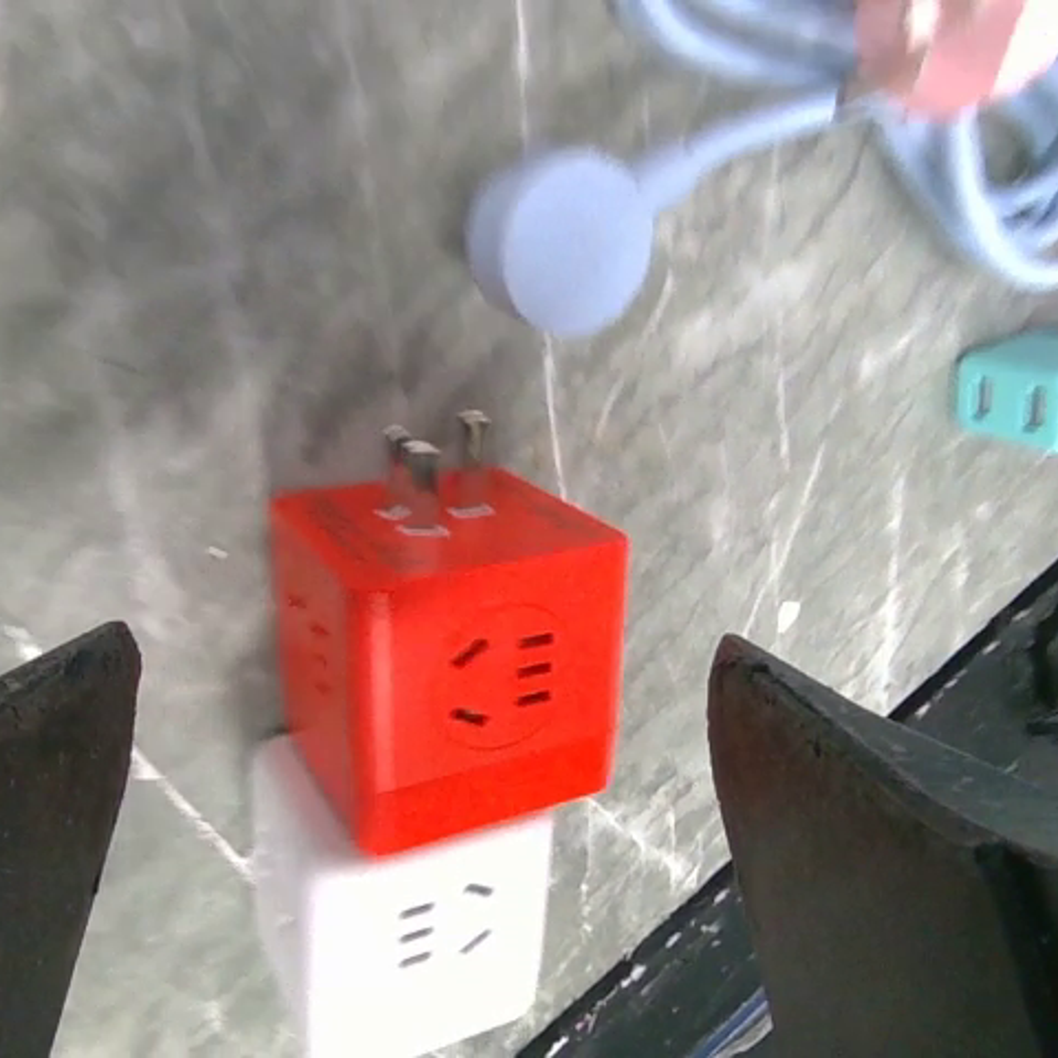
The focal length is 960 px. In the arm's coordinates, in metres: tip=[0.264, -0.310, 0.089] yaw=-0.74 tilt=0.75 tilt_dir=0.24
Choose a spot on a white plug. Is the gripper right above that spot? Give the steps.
White plug: pixel (404, 935)
Where the gripper would land: (365, 597)
Error right in the image ~ 0.006 m
Error up in the image ~ -0.075 m
Image right, in the arm's axes = (cos(yaw), sin(yaw)) = (cos(-0.74), sin(-0.74)) = (0.738, -0.674)
Image up, in the arm's axes = (-sin(yaw), cos(yaw)) = (0.674, 0.738)
Move = error right * image right + error up * image up = 0.006 * (0.738, -0.674) + (-0.075) * (0.674, 0.738) = (-0.046, -0.059) m
Target = tip + move = (0.264, -0.310) + (-0.046, -0.059) = (0.218, -0.369) m
Length of the move = sqrt((-0.046)**2 + (-0.059)**2) = 0.075 m
Lined up (within 0.02 m)? 0.075 >= 0.02, so no
